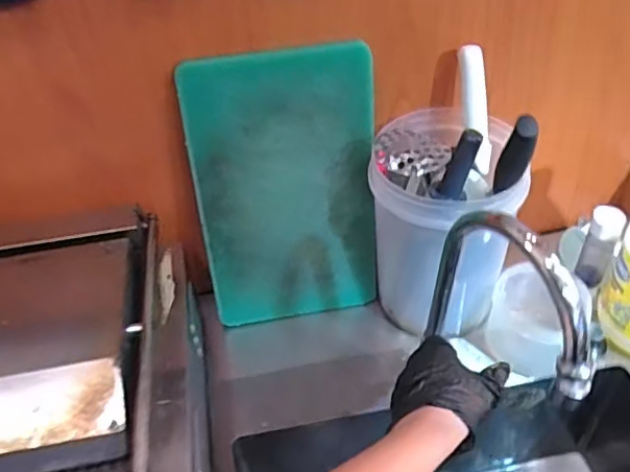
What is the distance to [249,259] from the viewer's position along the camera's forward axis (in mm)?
706

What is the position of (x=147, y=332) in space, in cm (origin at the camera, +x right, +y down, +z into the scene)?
(-14.6, 8.4, 52.2)

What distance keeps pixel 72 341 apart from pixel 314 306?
30.4 cm

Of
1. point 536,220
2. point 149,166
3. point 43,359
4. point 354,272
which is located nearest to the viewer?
point 43,359

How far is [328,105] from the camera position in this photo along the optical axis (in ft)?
2.017

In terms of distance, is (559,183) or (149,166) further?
(559,183)

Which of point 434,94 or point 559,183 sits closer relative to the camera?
point 434,94

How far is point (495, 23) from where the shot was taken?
0.634 metres

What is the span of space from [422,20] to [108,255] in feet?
1.285

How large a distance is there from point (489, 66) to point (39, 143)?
490 mm

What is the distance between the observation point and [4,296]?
54.6cm

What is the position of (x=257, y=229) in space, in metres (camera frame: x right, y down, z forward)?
(-0.066, -0.008, 0.688)

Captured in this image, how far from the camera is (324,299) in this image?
0.747 meters

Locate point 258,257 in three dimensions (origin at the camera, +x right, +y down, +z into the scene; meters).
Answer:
(-0.067, 0.025, 0.707)

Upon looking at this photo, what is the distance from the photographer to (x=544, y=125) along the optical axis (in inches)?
28.86

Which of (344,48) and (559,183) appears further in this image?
(559,183)

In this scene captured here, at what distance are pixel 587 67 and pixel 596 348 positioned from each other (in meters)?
0.324

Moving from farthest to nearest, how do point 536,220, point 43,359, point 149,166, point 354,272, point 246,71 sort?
point 536,220 > point 354,272 > point 149,166 > point 246,71 > point 43,359

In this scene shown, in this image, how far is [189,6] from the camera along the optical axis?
556 mm

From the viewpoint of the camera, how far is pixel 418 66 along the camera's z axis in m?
0.641

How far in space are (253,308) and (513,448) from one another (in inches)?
15.44

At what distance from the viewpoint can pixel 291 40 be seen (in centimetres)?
59.3

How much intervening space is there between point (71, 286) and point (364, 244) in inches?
12.94
